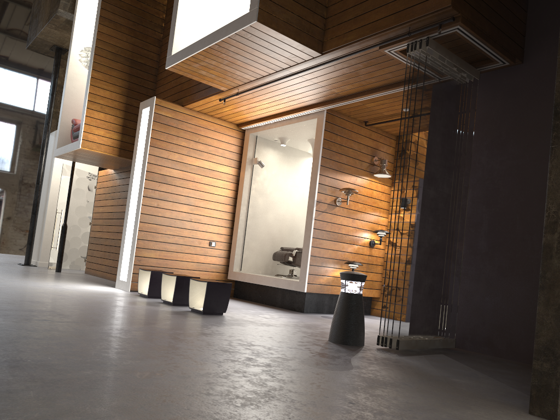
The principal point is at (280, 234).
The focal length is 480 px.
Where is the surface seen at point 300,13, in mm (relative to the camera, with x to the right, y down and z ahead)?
(221, -2378, 5217)

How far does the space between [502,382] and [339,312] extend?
1537 mm

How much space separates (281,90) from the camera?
6681 millimetres

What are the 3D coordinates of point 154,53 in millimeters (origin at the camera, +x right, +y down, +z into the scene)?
(-2293, -3296, 8851)

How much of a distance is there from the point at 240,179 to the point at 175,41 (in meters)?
2.85

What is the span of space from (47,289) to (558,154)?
6.10 metres

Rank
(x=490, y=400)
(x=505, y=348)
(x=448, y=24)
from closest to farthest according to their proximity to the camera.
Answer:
(x=490, y=400) < (x=448, y=24) < (x=505, y=348)

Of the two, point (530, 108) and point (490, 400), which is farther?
point (530, 108)

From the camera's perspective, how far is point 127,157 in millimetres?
8574

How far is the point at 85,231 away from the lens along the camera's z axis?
1150cm

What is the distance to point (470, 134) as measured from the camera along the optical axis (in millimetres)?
5132

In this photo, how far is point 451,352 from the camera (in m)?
4.87

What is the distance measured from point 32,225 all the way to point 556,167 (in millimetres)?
10939

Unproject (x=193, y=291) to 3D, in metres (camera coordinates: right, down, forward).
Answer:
(-1.05, 0.70, 5.91)

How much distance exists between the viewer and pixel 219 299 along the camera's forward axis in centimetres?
571

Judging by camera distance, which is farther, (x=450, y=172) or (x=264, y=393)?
(x=450, y=172)

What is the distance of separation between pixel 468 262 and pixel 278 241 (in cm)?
433

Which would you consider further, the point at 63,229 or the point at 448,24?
the point at 63,229

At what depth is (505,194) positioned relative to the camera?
16.6ft

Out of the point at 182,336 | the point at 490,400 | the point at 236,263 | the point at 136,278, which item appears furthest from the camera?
the point at 236,263

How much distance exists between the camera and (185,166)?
8000 millimetres

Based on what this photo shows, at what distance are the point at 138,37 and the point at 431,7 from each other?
598 centimetres

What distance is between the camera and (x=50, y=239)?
11.1 m
